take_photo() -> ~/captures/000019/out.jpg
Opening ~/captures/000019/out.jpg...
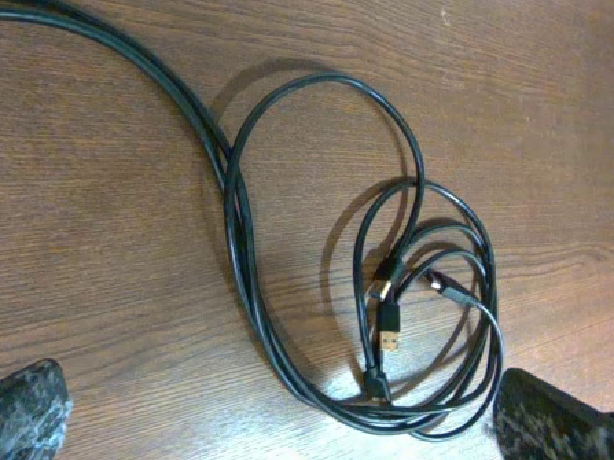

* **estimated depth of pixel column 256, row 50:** 25.7 cm
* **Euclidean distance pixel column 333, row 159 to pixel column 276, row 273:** 8.4 cm
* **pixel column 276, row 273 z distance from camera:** 26.8 cm
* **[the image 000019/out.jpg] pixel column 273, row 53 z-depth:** 26.5 cm
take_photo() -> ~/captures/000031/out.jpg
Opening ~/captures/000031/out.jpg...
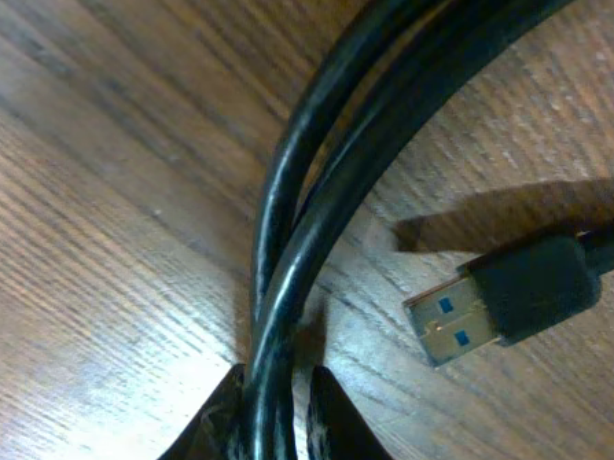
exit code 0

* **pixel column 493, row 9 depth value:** 6.3 cm
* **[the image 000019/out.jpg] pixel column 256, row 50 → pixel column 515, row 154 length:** 27.8 cm
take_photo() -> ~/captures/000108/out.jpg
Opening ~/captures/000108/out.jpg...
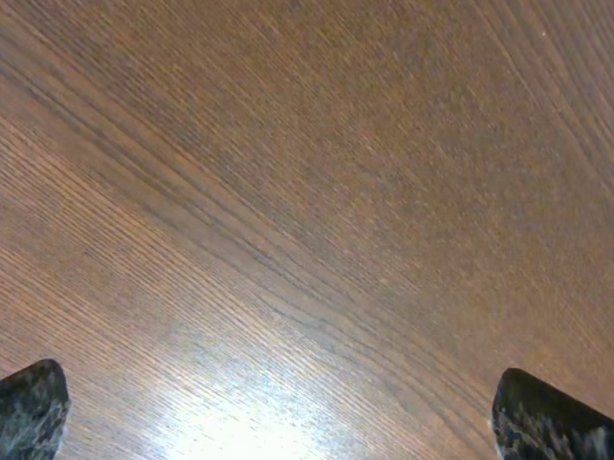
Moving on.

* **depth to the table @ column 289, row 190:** 21.3 cm
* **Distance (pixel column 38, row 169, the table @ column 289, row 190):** 10.9 cm
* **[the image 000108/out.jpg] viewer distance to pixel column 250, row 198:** 20.9 cm
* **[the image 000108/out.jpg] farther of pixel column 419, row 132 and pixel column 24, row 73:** Pixel column 419, row 132
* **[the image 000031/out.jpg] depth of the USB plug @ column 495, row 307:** 8.6 cm
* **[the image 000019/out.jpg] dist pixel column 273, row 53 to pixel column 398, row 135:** 11.2 cm
